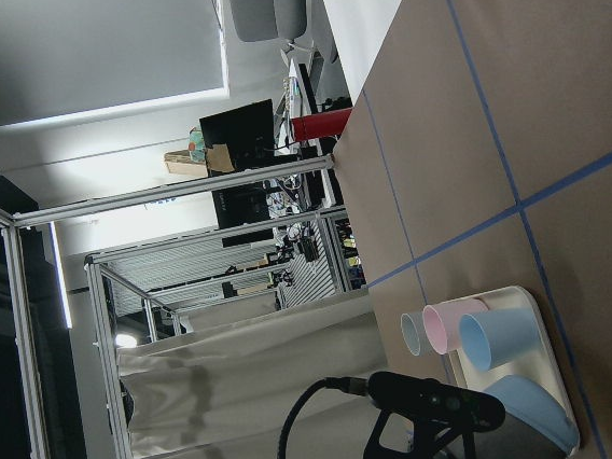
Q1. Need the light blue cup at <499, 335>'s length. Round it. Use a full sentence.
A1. The actual length of the light blue cup at <499, 335> is close to 0.10 metres.

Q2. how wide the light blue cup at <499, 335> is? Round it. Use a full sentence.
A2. The light blue cup at <499, 335> is roughly 0.07 metres across.

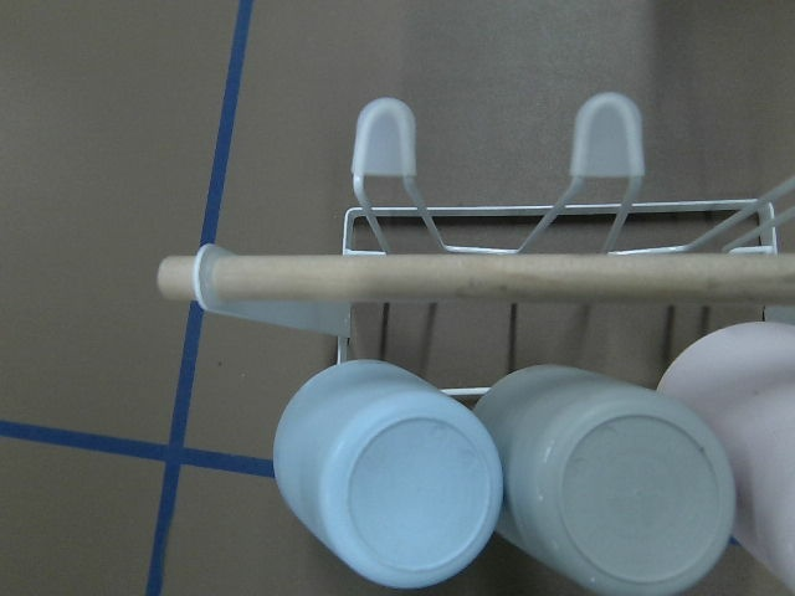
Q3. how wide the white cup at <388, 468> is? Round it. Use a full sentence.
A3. The white cup at <388, 468> is roughly 0.05 metres across.

